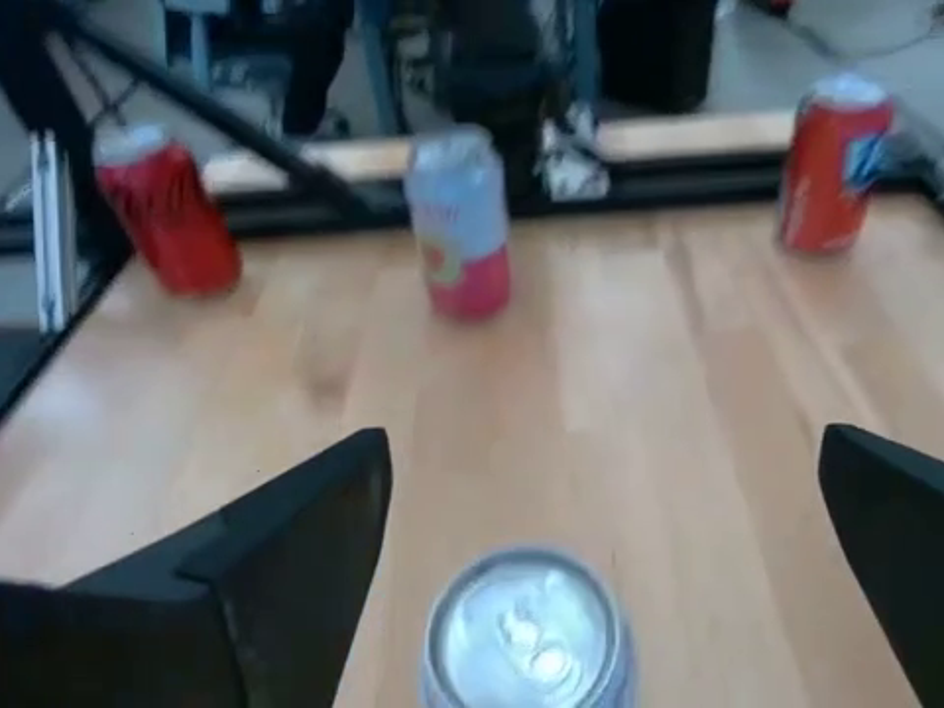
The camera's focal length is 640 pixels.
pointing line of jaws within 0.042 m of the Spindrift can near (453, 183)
no
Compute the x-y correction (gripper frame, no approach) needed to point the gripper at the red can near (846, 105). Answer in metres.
right: 0.196 m, up: 0.064 m
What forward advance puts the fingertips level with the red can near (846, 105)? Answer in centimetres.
about 36.0 cm
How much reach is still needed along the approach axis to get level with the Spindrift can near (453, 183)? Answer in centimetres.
about 31.2 cm
